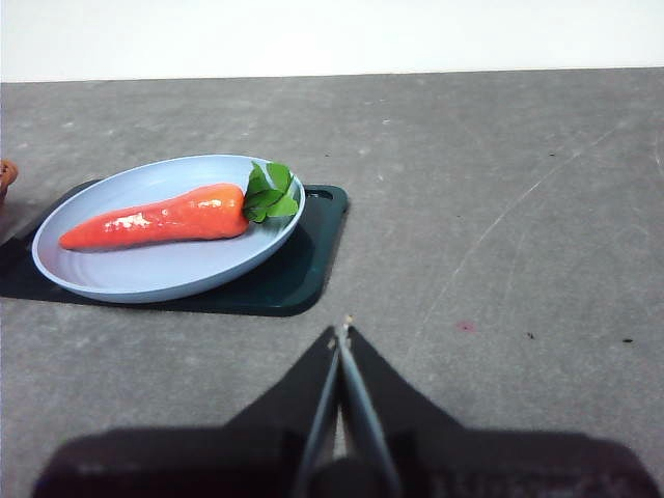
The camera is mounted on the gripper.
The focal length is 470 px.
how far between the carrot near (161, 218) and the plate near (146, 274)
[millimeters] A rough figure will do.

Measured point to point, the carrot near (161, 218) and the plate near (146, 274) are 42 mm apart.

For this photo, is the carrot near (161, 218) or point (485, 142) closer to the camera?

When the carrot near (161, 218) and point (485, 142) are compared by distance to the camera, the closer is the carrot near (161, 218).

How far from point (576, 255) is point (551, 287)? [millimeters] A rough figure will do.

Measured point to point, point (551, 287) and point (576, 255) are 42 mm apart.

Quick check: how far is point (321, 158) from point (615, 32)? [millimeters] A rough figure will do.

Taking depth into account, point (321, 158) and point (615, 32) are 457 mm apart.

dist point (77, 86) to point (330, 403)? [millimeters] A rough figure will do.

A string stretched from point (77, 86) to point (330, 403) would measure 843 mm.

